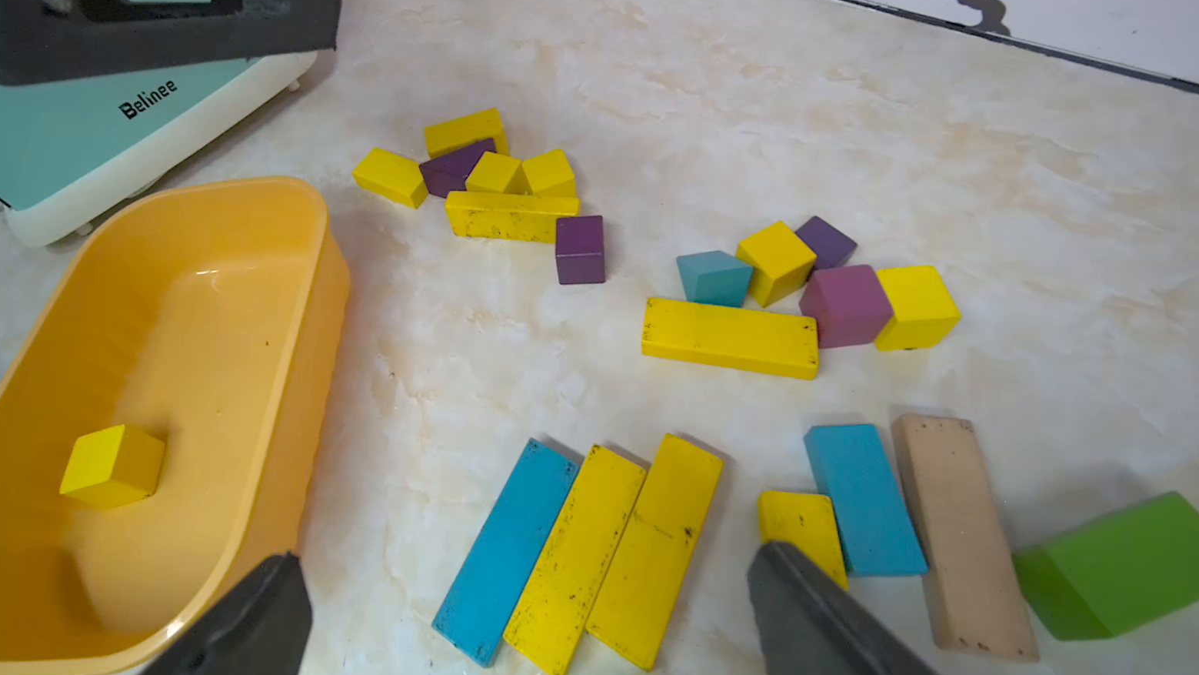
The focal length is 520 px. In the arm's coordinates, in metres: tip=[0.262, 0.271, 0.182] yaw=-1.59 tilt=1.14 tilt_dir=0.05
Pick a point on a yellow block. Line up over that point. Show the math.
Yellow block: at (556, 603)
Going straight down, the gripper lands at: (585, 665)
Offset right in the picture ≈ -0.010 m
Offset up in the picture ≈ 0.020 m
Picture right, in the arm's axes = (cos(yaw), sin(yaw)) = (cos(-1.59), sin(-1.59)) = (-0.019, -1.000)
Picture up, in the arm's axes = (-sin(yaw), cos(yaw)) = (1.000, -0.019)
Move = offset right × picture right + offset up × picture up = -0.010 × (-0.019, -1.000) + 0.020 × (1.000, -0.019) = (0.020, 0.010) m
Target = tip + move = (0.262, 0.271) + (0.020, 0.010) = (0.282, 0.281) m
Length of the move = √(0.020² + 0.010²) = 0.022 m
Lined up to begin with (within 0.02 m)? 0.022 ≥ 0.02, so no
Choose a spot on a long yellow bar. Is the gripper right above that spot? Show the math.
Long yellow bar: at (751, 339)
Going straight down, the gripper lands at: (585, 665)
Offset right in the picture ≈ 0.098 m
Offset up in the picture ≈ 0.135 m
Picture right, in the arm's axes = (cos(yaw), sin(yaw)) = (cos(-1.59), sin(-1.59)) = (-0.019, -1.000)
Picture up, in the arm's axes = (-sin(yaw), cos(yaw)) = (1.000, -0.019)
Move = offset right × picture right + offset up × picture up = 0.098 × (-0.019, -1.000) + 0.135 × (1.000, -0.019) = (0.133, -0.101) m
Target = tip + move = (0.262, 0.271) + (0.133, -0.101) = (0.395, 0.170) m
Length of the move = √(0.133² + (-0.101)²) = 0.167 m
Lined up (within 0.02 m)? 0.167 ≥ 0.02, so no
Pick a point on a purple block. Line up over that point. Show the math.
Purple block: at (843, 298)
Going straight down, the gripper lands at: (585, 665)
Offset right in the picture ≈ 0.144 m
Offset up in the picture ≈ 0.145 m
Picture right, in the arm's axes = (cos(yaw), sin(yaw)) = (cos(-1.59), sin(-1.59)) = (-0.019, -1.000)
Picture up, in the arm's axes = (-sin(yaw), cos(yaw)) = (1.000, -0.019)
Move = offset right × picture right + offset up × picture up = 0.144 × (-0.019, -1.000) + 0.145 × (1.000, -0.019) = (0.142, -0.147) m
Target = tip + move = (0.262, 0.271) + (0.142, -0.147) = (0.404, 0.124) m
Length of the move = √(0.142² + (-0.147)²) = 0.204 m
Lined up to begin with (within 0.02 m)? 0.204 ≥ 0.02, so no
